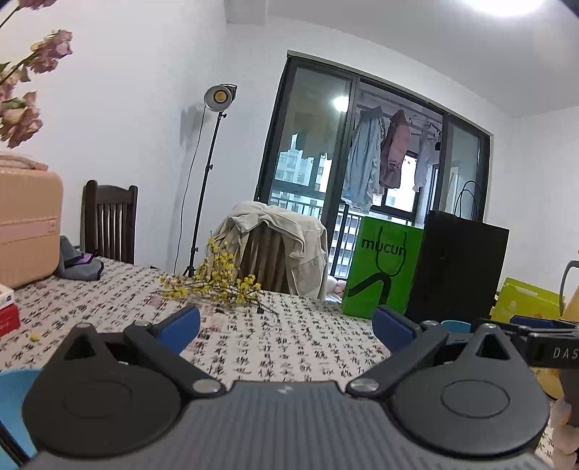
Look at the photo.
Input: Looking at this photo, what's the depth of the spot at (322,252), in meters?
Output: roughly 1.444 meters
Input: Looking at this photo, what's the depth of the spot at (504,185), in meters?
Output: roughly 2.342 meters
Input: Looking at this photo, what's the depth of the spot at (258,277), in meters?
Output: roughly 1.447 meters
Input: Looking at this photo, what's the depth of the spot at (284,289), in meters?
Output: roughly 1.449 meters
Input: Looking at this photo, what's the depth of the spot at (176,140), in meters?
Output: roughly 1.653 meters
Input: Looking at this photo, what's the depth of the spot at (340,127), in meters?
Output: roughly 2.228 meters
